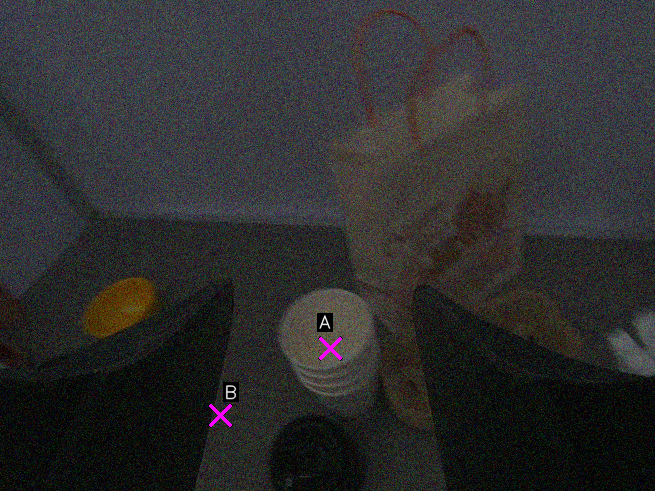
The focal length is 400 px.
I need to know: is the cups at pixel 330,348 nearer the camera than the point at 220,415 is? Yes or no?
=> Yes
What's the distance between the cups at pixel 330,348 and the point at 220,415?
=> 19.9 cm
